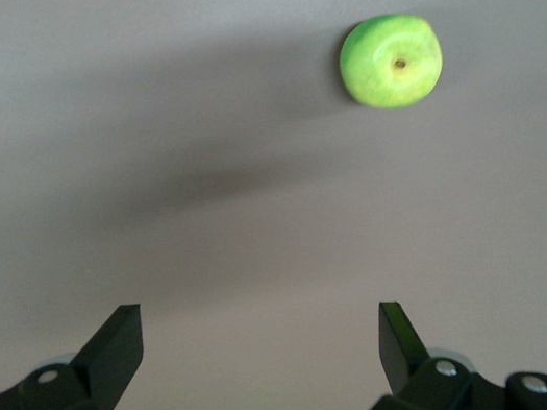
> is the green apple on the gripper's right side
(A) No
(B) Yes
(B)
